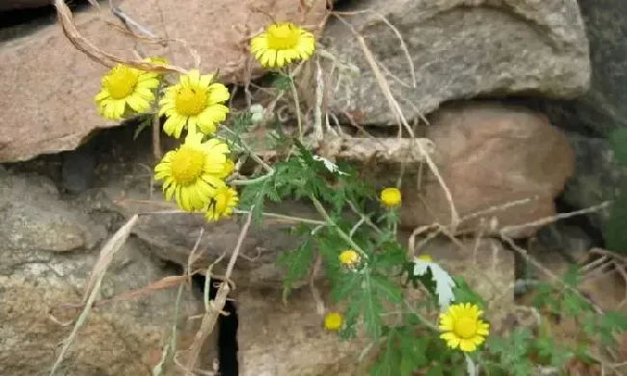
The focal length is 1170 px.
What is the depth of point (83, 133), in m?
0.73
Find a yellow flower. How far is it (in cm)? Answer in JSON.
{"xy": [193, 172], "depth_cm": 57.3}
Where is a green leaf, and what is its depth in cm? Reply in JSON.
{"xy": [296, 264], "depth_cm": 66.6}
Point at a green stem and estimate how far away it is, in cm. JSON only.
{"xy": [336, 226], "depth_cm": 66.7}
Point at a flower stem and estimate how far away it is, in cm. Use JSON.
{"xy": [287, 218], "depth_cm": 67.6}
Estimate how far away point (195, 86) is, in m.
0.60
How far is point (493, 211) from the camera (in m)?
0.78
